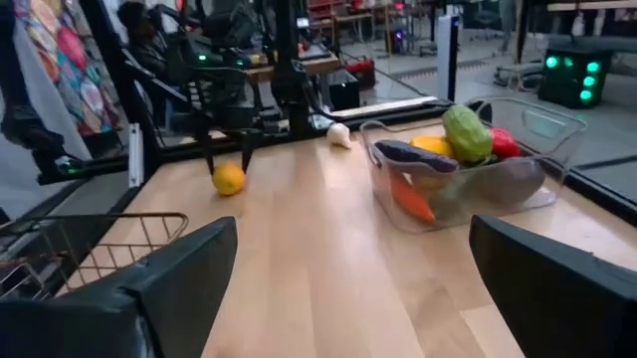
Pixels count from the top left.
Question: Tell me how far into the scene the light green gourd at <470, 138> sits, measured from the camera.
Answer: roughly 0.424 meters

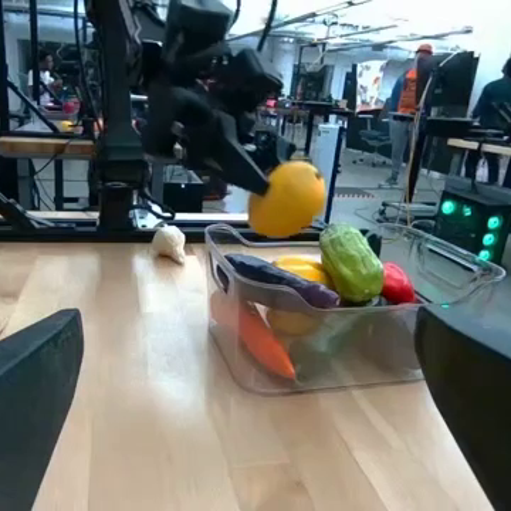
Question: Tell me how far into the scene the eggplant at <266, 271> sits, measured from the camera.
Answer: roughly 0.432 meters

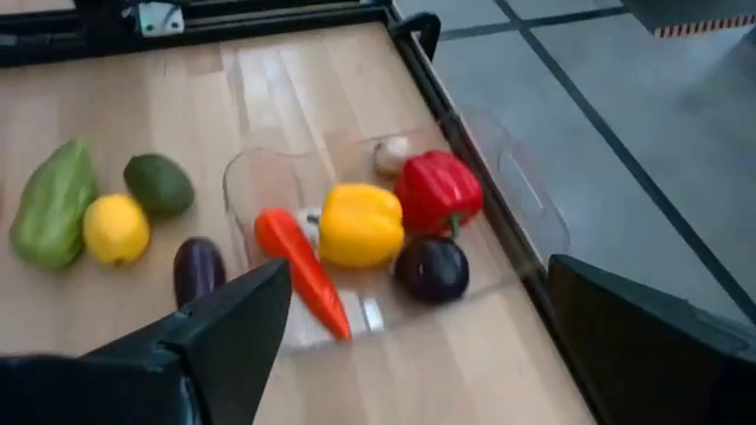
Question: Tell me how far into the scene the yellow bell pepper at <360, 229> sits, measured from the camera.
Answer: roughly 0.337 meters

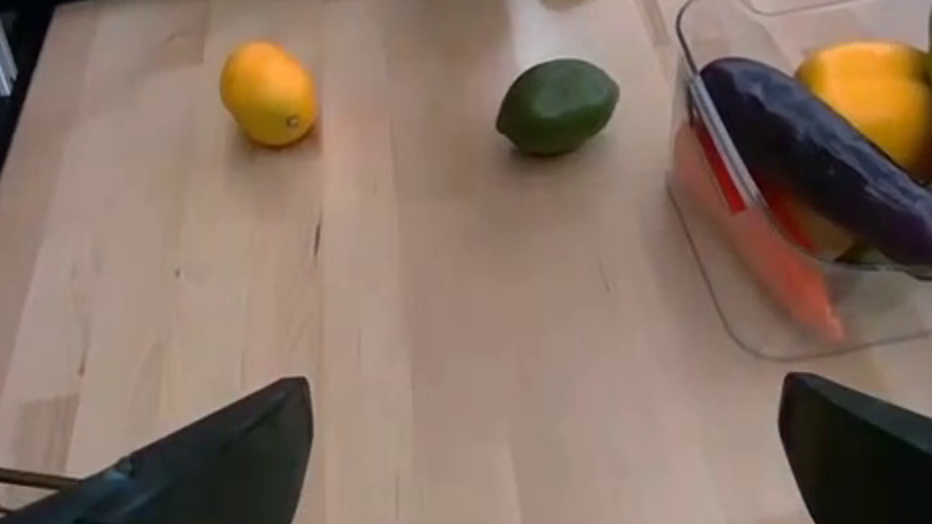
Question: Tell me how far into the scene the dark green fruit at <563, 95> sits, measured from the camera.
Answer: roughly 0.377 meters

